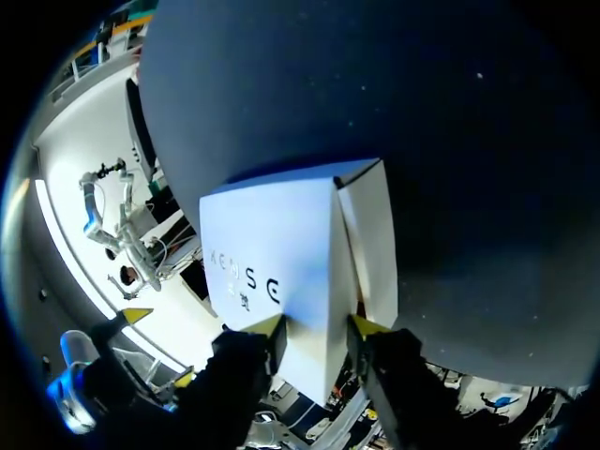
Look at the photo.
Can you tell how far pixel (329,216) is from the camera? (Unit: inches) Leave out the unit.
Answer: 3
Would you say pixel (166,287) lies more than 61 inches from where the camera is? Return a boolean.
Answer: True
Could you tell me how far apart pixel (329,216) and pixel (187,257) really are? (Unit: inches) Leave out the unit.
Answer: 78
